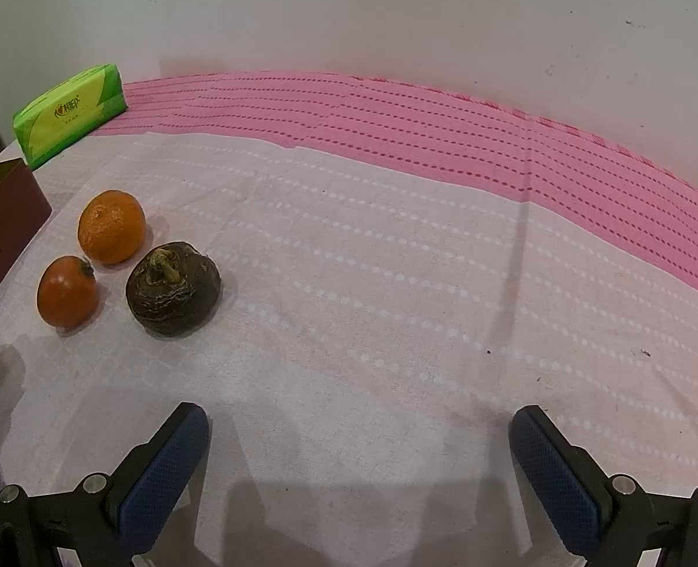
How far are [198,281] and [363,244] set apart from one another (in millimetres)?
74

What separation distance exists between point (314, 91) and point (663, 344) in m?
0.31

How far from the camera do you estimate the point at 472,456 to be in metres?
0.10

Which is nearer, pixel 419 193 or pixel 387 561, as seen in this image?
pixel 387 561

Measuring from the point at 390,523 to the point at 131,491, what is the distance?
7.2cm

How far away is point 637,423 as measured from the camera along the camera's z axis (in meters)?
0.10

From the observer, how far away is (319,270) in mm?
152

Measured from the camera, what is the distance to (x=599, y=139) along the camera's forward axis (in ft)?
0.79

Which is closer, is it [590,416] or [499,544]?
[499,544]

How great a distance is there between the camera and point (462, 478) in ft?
0.32

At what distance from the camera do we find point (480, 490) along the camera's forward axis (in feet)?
0.30

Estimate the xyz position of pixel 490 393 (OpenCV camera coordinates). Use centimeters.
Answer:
(4.9, 3.8, 11.4)

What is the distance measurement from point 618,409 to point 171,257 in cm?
18.6

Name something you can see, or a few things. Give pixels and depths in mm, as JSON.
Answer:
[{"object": "desk", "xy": [416, 316], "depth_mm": 136}]

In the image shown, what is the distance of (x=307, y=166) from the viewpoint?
203mm

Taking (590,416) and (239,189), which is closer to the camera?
(590,416)

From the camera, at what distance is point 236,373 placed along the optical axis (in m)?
0.12

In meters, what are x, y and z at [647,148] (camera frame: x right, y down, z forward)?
(0.269, -0.129, 0.225)
